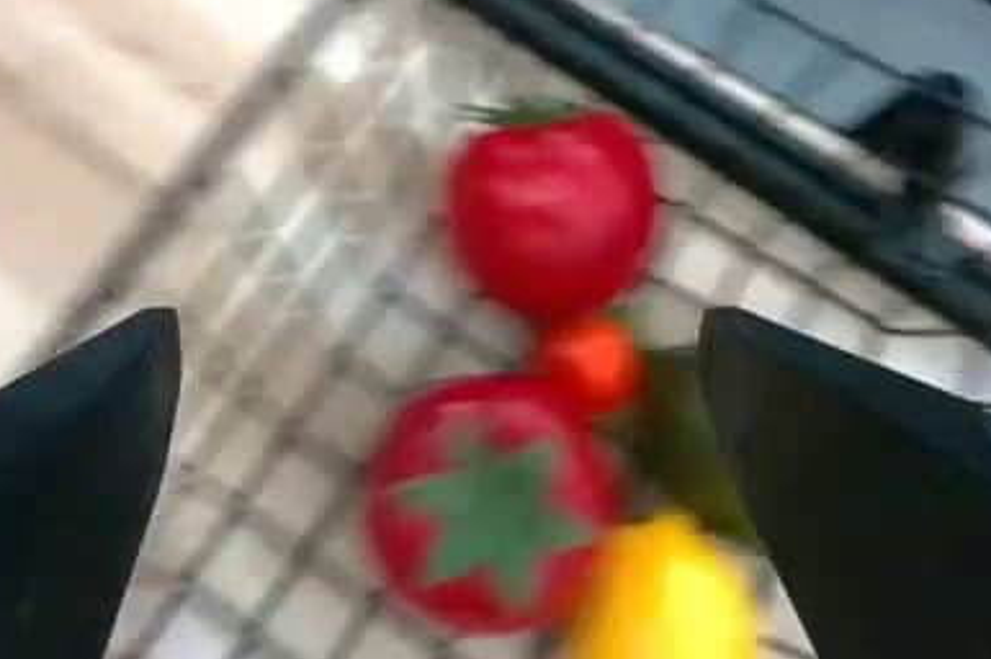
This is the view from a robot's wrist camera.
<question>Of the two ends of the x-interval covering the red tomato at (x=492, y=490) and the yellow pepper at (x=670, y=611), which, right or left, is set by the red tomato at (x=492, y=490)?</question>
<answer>Left.</answer>
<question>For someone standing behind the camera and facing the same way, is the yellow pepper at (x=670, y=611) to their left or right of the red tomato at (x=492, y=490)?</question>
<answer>Right.</answer>
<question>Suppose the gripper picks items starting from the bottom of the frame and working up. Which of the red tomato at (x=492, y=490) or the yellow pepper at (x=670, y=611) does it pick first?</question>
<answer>The yellow pepper.</answer>
